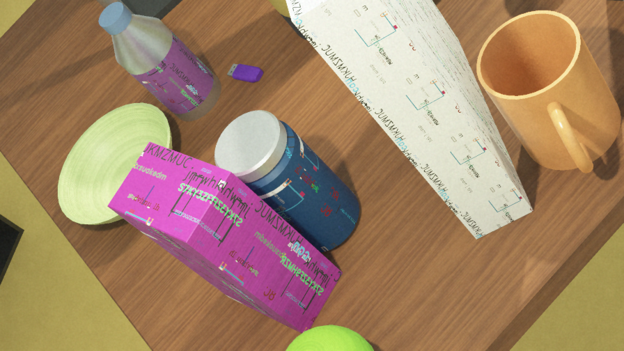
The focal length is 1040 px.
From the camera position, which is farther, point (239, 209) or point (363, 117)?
point (363, 117)

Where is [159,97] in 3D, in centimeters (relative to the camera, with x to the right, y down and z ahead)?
(-15.6, -8.0, 106.1)

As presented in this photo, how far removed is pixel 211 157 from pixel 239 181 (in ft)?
0.918

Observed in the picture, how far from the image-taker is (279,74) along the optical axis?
1057mm

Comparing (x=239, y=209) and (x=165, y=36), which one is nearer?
(x=239, y=209)

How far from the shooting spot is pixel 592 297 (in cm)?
171.4

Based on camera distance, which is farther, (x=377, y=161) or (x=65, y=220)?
(x=65, y=220)

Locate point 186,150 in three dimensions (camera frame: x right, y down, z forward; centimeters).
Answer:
(-12.9, -2.6, 107.0)

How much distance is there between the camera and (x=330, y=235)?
0.883 m

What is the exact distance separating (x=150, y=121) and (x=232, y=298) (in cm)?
25.0

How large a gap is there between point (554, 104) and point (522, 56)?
0.085 meters

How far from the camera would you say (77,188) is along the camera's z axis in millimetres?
1094

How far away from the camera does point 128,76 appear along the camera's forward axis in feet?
3.896

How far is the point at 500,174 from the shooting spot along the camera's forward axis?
0.777 m

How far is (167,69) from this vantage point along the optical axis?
1030mm

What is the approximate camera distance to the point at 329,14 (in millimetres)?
628

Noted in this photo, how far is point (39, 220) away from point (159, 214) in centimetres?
188.3
